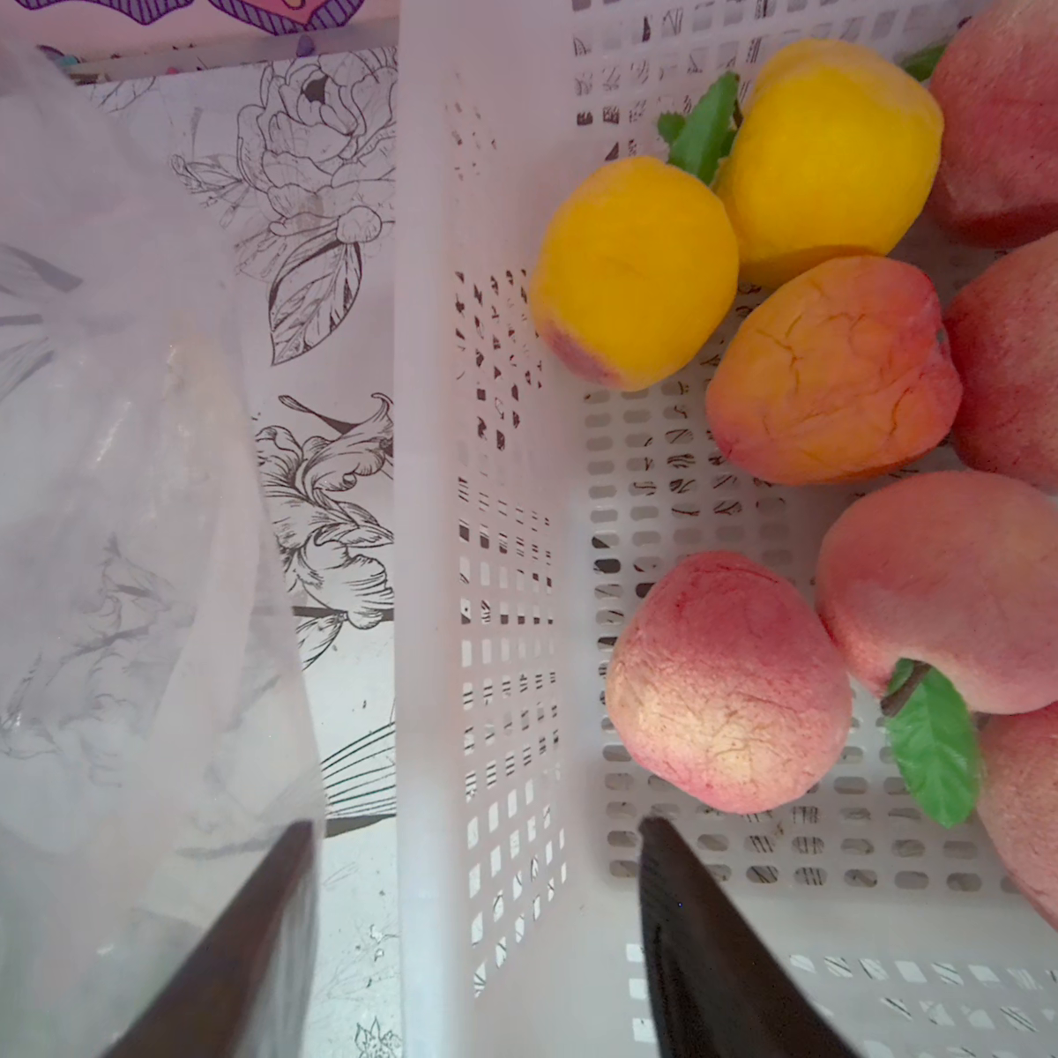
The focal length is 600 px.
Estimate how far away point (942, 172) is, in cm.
20.2
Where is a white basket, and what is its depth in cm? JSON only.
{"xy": [561, 487], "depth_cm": 24.2}
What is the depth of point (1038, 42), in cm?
17.5
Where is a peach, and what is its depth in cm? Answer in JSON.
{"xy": [726, 681], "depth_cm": 16.6}
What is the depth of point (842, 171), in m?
0.183
